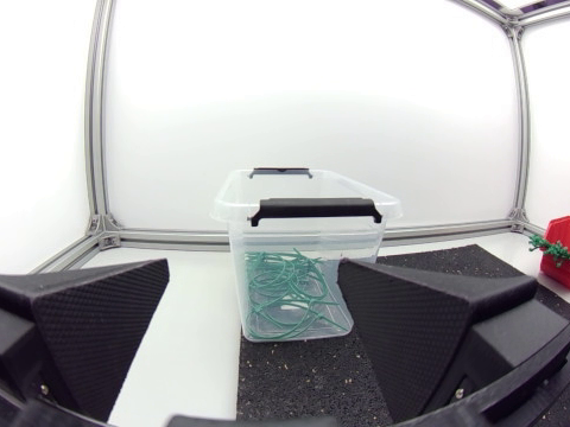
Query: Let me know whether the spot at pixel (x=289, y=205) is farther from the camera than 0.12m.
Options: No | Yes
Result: Yes
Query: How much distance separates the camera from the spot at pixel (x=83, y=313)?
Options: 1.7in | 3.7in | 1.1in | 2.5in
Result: 1.7in
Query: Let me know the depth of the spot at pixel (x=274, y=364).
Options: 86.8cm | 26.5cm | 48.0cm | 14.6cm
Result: 26.5cm
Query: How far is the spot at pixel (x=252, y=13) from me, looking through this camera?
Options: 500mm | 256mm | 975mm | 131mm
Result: 500mm
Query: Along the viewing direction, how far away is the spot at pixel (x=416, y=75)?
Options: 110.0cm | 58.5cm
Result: 58.5cm
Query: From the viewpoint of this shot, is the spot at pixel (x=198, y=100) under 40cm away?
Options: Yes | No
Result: No
